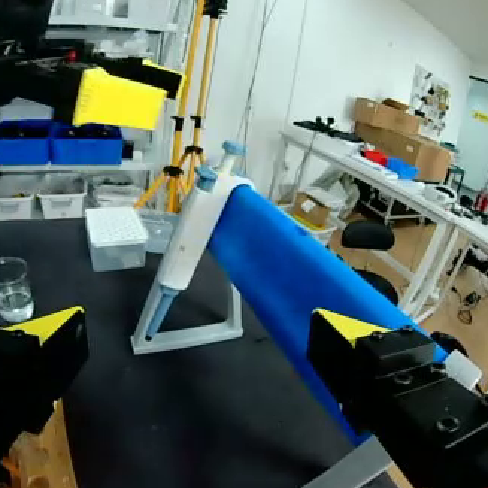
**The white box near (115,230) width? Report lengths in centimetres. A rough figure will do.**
11 centimetres

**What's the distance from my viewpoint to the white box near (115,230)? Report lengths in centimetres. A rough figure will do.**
57 centimetres

